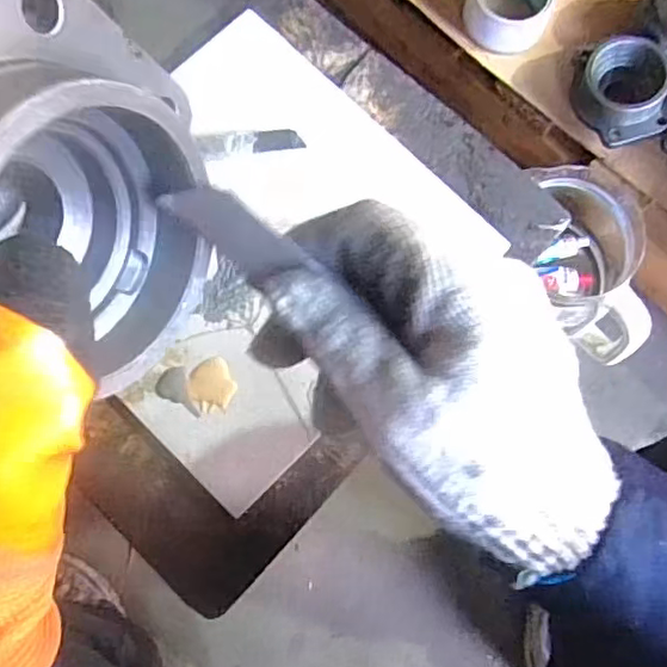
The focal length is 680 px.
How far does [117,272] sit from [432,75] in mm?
756

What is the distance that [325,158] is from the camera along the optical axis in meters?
0.58

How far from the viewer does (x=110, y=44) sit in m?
0.20

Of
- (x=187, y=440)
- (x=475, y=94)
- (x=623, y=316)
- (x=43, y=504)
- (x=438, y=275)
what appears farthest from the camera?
(x=475, y=94)

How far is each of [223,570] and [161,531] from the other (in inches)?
2.21

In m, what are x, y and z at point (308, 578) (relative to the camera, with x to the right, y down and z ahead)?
(-0.029, 0.280, 0.766)

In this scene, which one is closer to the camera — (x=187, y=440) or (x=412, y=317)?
(x=412, y=317)

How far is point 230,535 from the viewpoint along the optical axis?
0.51m

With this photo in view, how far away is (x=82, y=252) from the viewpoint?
0.724 ft

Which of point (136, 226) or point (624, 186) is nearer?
point (136, 226)

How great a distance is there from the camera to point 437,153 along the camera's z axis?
590mm

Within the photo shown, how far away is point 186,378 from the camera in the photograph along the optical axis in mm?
529

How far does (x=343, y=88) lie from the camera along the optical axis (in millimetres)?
607

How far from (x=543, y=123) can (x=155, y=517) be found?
0.61 metres

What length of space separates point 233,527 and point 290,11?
44.7 centimetres

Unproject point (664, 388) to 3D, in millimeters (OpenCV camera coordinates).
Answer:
(424, 71, 855)

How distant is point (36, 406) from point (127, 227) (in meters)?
0.08

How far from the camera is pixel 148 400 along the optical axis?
0.52 metres

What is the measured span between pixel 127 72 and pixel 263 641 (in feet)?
2.28

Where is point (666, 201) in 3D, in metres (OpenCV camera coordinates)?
(0.378, -0.149, 0.770)

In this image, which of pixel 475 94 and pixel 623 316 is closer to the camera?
pixel 623 316

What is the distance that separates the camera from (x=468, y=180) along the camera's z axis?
583 millimetres

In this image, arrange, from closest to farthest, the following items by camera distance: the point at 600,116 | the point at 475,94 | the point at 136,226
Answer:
1. the point at 136,226
2. the point at 600,116
3. the point at 475,94
